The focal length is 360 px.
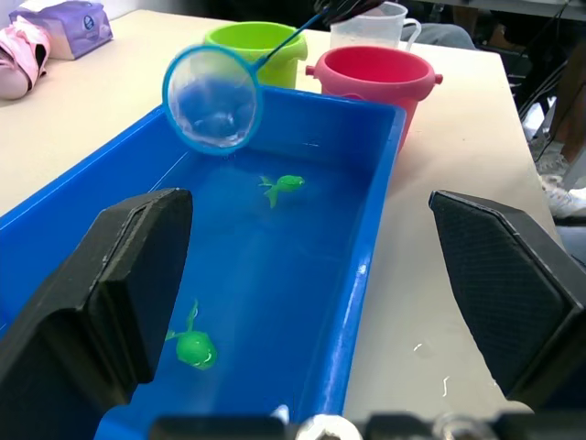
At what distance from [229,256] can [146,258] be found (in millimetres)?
198

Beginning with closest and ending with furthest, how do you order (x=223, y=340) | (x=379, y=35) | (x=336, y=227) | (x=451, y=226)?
(x=451, y=226) → (x=223, y=340) → (x=336, y=227) → (x=379, y=35)

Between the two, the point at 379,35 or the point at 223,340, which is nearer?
the point at 223,340

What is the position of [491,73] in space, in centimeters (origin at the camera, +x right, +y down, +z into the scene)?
(32.4, -23.7, 57.7)

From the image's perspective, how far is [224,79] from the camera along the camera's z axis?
27.6 centimetres

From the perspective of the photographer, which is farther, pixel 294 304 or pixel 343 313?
pixel 294 304

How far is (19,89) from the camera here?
471 mm

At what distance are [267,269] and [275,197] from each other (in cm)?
7.6

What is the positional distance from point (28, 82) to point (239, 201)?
393mm

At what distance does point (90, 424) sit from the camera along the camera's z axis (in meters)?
0.06

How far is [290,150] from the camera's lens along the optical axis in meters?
0.33

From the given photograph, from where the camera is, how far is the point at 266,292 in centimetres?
23.7

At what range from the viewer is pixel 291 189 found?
1.016ft

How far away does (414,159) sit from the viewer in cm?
38.5

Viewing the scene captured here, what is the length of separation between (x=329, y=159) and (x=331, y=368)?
21.9 cm

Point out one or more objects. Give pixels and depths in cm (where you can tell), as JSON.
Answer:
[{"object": "net", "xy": [212, 100]}, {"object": "pink bucket", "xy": [377, 73], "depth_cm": 38.3}, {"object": "lime bucket", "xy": [261, 38], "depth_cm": 42.3}]

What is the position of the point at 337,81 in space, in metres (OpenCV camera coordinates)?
(0.039, -0.119, 0.308)

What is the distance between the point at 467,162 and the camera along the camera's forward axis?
38.7 centimetres
